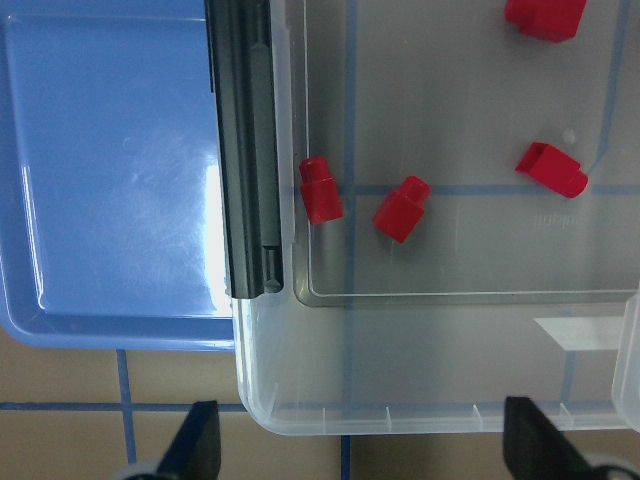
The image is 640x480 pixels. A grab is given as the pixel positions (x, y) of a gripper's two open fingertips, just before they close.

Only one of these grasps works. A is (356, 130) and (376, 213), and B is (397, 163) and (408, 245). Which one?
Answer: B

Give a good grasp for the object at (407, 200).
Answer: [[385, 241], [418, 166]]

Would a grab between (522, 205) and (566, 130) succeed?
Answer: Yes

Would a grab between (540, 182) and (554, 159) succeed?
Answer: No

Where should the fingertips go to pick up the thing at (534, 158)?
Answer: [[530, 195], [565, 146]]

